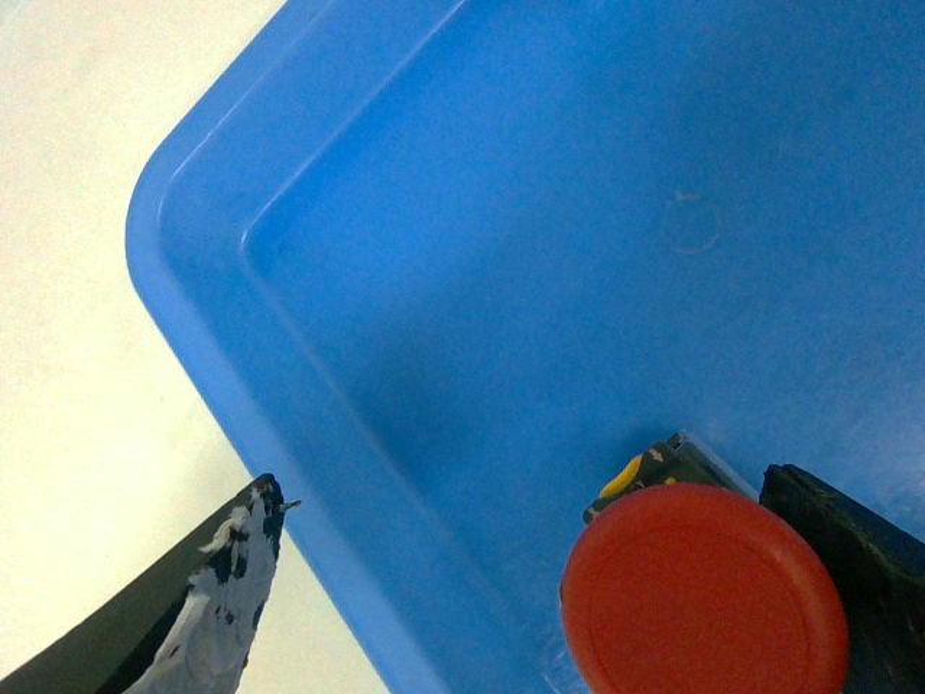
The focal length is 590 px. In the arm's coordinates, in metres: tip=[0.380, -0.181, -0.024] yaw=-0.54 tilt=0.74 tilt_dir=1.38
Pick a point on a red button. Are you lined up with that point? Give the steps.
Red button: pixel (704, 590)
Going straight down, the gripper lands at: (579, 475)
Offset right in the picture ≈ 0.027 m
Offset up in the picture ≈ -0.012 m
Picture right, in the arm's axes = (cos(yaw), sin(yaw)) = (cos(-0.54), sin(-0.54)) = (0.858, -0.514)
Picture up, in the arm's axes = (-sin(yaw), cos(yaw)) = (0.514, 0.858)
Move = offset right * picture right + offset up * picture up = 0.027 * (0.858, -0.514) + (-0.012) * (0.514, 0.858) = (0.017, -0.024) m
New position = tip + move = (0.380, -0.181) + (0.017, -0.024) = (0.397, -0.205) m
Distance to move = sqrt(0.017^2 + (-0.024)^2) = 0.029 m
Lined up (within 0.02 m)? 0.029 >= 0.02, so no
